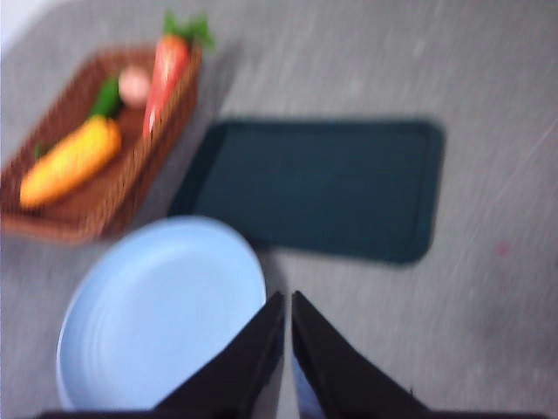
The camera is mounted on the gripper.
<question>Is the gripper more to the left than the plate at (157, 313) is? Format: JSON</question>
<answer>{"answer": false}</answer>
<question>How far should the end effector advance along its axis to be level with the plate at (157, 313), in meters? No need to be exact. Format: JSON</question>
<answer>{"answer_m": 0.21}</answer>
